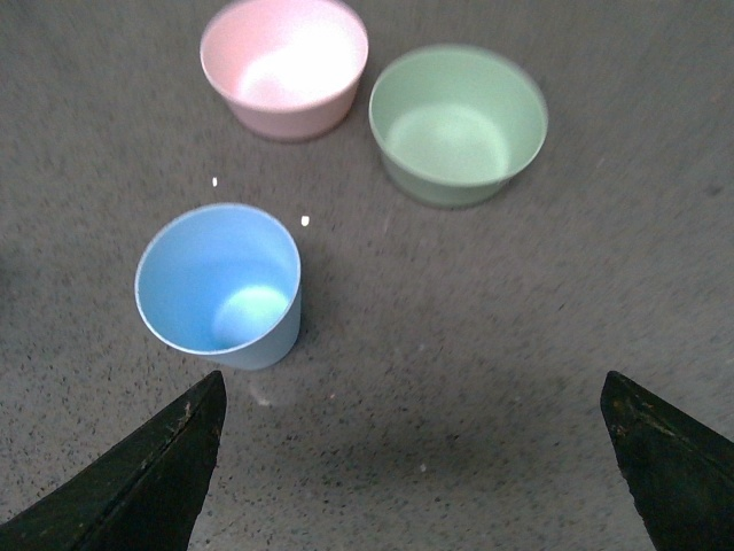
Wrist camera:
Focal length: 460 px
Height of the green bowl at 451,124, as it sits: 4.3cm
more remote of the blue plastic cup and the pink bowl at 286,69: the pink bowl
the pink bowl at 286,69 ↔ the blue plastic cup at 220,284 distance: 20.6cm
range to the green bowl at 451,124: 35.5cm
